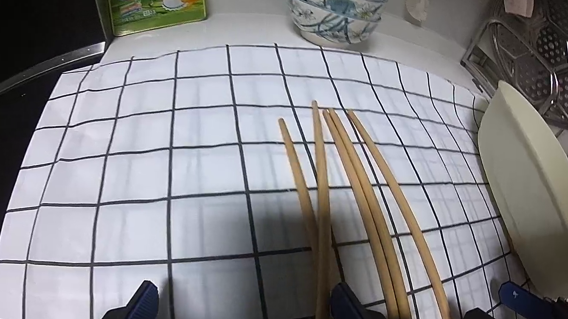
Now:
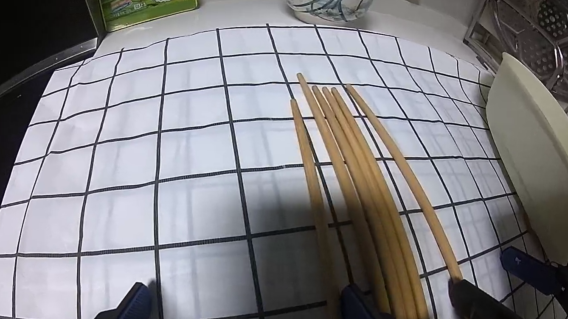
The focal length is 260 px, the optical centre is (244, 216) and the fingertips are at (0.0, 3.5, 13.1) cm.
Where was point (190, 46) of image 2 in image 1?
[201, 61]
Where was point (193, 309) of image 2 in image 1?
out of view
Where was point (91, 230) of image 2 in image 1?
[104, 241]
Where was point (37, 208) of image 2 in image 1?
[48, 216]
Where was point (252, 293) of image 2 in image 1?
[258, 307]
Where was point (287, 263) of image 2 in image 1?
[290, 280]
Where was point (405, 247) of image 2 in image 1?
[394, 267]
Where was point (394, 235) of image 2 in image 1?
[384, 256]
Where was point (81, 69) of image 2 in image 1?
[89, 74]
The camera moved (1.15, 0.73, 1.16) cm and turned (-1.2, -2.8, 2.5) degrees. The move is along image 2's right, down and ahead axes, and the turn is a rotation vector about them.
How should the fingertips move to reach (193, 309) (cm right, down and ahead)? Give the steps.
In image 1: out of view, so can't triangulate
Depth by eye ≈ 11.3 cm
Right of the camera ≈ -2.4 cm
Down from the camera ≈ 4.3 cm
From the fingertips = (right, down, depth) − fingertips = (-2.4, 4.3, 11.3) − (0.0, 3.5, 13.1) = (-2.4, 0.8, -1.8) cm
Between the fingers? maybe
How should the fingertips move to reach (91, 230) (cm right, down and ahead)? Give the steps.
In image 1: (104, 241)
Lens distortion: too large to triangulate
Depth by eye ≈ 12.7 cm
Right of the camera ≈ -8.5 cm
Down from the camera ≈ 0.8 cm
From the fingertips = (right, down, depth) − fingertips = (-8.5, 0.8, 12.7) − (0.0, 3.5, 13.1) = (-8.5, -2.7, -0.4) cm
Between the fingers? no
